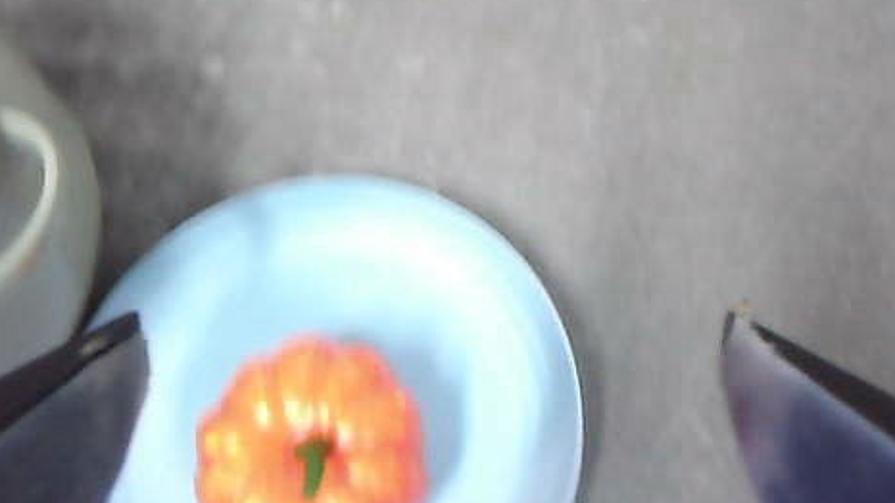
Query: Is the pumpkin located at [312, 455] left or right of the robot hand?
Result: left
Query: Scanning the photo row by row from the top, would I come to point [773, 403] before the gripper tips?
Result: no
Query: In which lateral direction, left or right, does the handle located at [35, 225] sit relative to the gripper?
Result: left
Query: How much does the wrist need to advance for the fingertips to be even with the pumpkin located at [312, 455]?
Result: 11.4 cm
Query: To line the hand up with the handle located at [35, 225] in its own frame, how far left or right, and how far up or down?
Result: 12.0 cm left and 3.8 cm down
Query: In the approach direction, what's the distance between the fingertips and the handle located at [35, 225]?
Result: 12.2 cm
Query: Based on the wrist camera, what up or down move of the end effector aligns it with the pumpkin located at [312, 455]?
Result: 11.7 cm down
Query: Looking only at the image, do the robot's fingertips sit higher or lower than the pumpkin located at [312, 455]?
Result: higher
